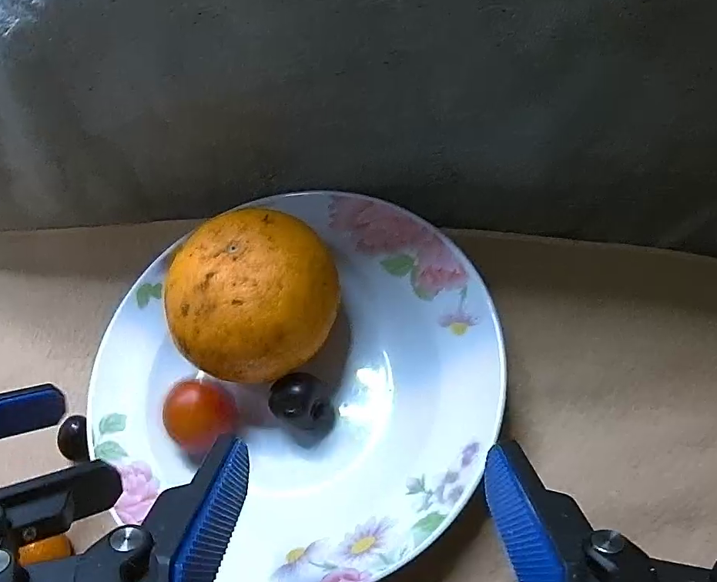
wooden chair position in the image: not in frame
dark fruit pixel: x=73, y=437
estimated 3D distance, the point at x=607, y=465 to the red tomato located at x=199, y=412: 0.168 meters
dark plum pixel: x=300, y=403
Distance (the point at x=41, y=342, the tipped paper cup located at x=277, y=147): no tipped paper cup in this image
